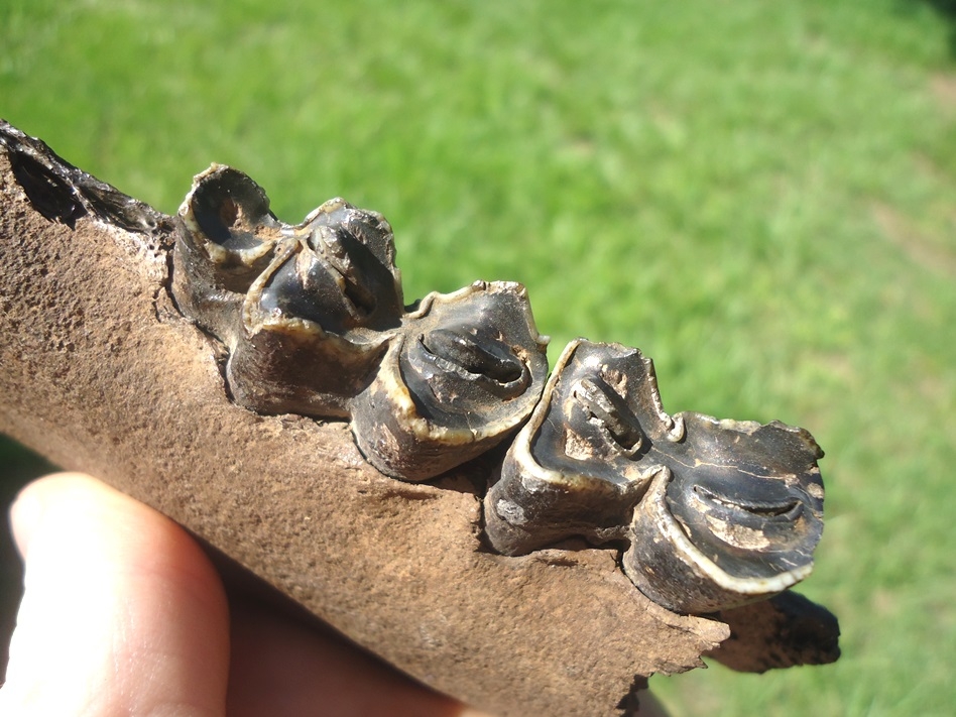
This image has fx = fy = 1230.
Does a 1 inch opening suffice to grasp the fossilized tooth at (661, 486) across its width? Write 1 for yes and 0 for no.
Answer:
1
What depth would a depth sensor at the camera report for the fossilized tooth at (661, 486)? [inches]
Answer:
4.2 inches
